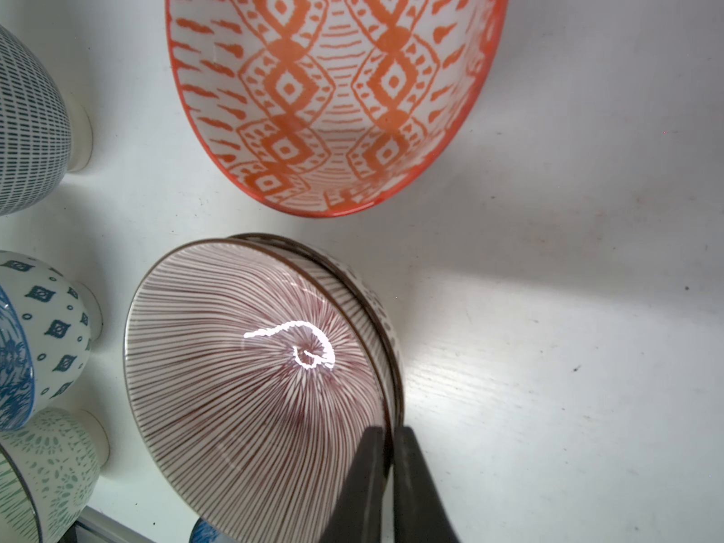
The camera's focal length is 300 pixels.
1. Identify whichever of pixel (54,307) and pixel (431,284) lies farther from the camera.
pixel (54,307)
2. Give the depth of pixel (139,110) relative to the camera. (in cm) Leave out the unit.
19.5
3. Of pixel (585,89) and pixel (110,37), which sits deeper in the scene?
pixel (110,37)
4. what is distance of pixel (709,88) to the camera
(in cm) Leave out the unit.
10.2
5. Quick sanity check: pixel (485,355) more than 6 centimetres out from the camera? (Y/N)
Y
